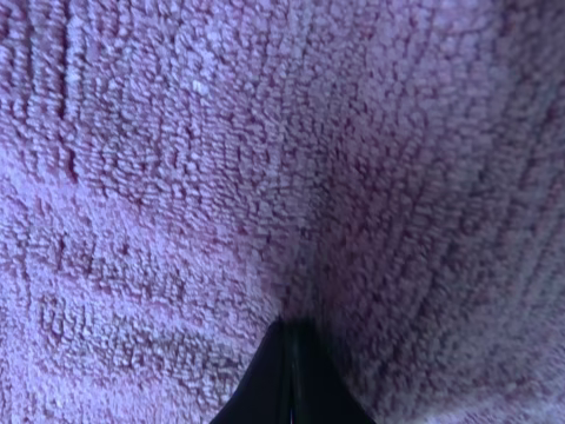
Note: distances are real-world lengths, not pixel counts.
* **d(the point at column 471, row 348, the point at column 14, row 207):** 4 inches
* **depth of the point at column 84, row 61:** 3 inches
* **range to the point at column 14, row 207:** 3 inches
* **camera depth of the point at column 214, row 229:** 3 inches
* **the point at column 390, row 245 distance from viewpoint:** 3 inches
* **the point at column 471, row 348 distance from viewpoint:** 4 inches
